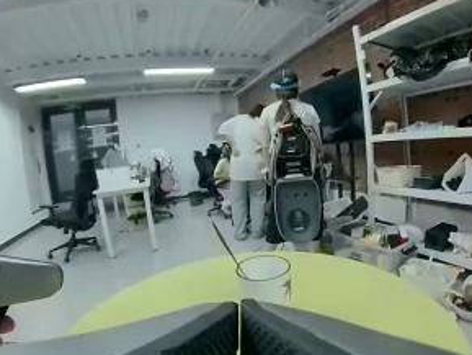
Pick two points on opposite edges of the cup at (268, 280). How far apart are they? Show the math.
True span ≈ 7.7 cm
Opposite edges: (239, 280), (291, 280)
Span in the image = 291 - 239 = 52 px
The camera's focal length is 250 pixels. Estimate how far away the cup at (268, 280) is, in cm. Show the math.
Distance = focal length * true span / span in the image = 250 * 7.7 / 52 = 37.0 cm
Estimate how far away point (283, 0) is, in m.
2.98
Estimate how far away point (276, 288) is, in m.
0.34
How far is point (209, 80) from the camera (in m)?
5.95
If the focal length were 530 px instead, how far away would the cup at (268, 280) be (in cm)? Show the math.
Distance = focal length * true span / span in the image = 530 * 7.7 / 52 = 78.5 cm
